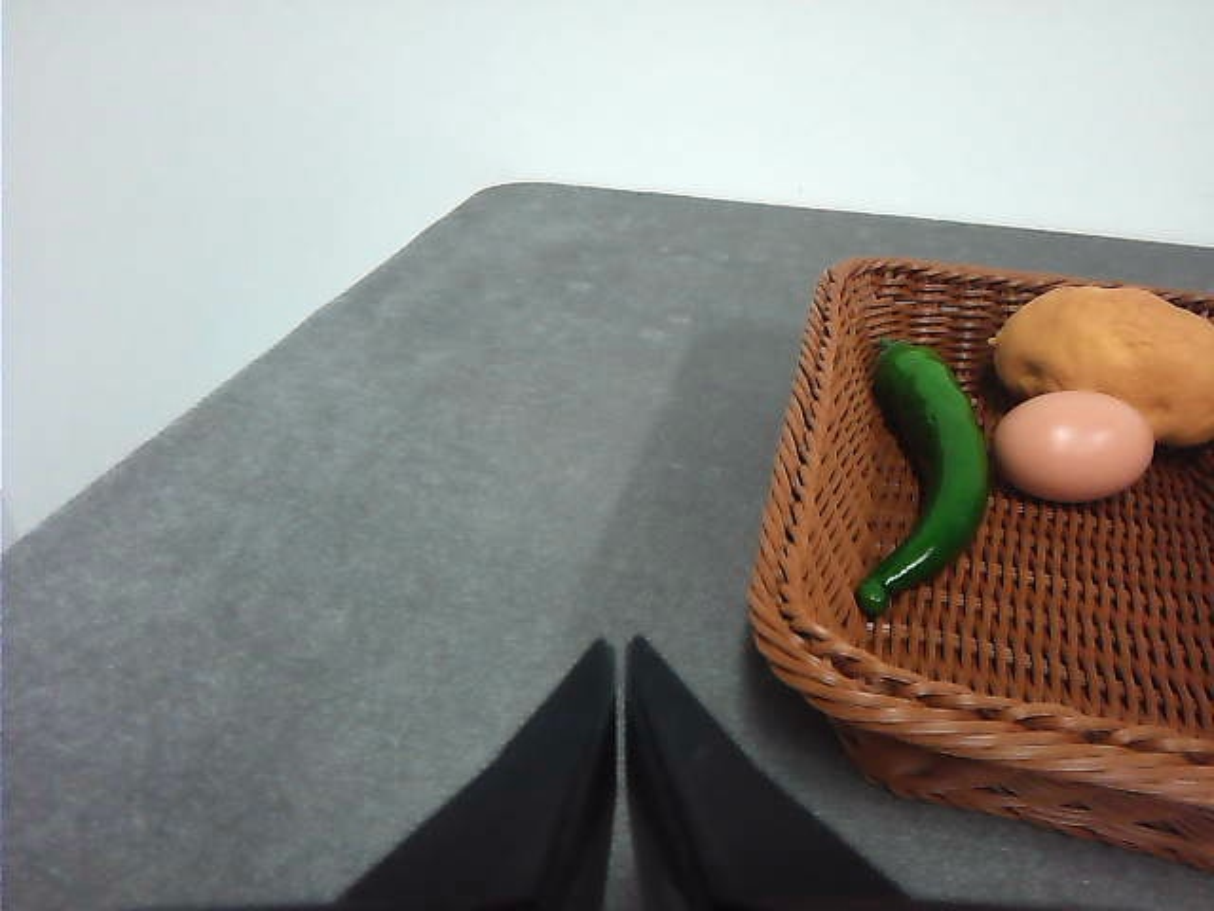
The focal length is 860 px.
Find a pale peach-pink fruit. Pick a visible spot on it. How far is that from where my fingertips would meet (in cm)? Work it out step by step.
Where the fingertips would meet: pixel (628, 663), depth ≈ 12.3 cm
Pale peach-pink fruit: pixel (1072, 445), depth ≈ 32.4 cm
Forward = object depth - fingertip depth = 32.4 - 12.3 = 20.1 cm
Right of the fingertips ≈ 16.8 cm
Down from the fingertips ≈ -3.4 cm
Total distance = √(forward² + right² + down²) = √(20.1² + 16.8² + (-3.4)²) = 26.4 cm
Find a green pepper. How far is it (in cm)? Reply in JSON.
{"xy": [934, 465], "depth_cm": 32.8}
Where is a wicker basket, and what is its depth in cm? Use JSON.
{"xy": [814, 570], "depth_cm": 24.7}
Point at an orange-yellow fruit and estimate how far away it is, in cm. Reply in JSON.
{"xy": [1112, 357], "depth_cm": 35.0}
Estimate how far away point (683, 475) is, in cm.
37.0
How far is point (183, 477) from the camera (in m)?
0.354
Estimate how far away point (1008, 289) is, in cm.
41.2
